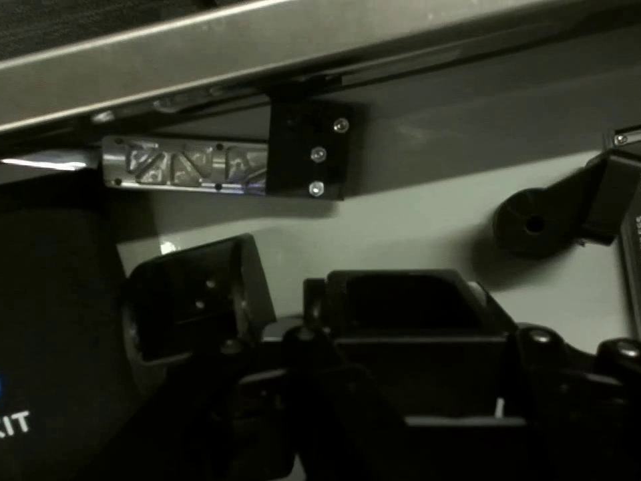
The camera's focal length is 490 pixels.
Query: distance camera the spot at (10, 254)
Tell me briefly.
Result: The spot at (10, 254) sits about 178 millimeters away.
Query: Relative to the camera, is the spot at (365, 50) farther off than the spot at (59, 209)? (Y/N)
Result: N.
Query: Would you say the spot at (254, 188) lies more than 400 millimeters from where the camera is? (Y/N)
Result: N.
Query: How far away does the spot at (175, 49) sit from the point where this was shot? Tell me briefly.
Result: Close to 118 millimeters.
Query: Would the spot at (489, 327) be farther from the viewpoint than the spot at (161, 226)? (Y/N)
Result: N.
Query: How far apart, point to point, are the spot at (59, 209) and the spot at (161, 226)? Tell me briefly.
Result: The distance is about 40 millimeters.
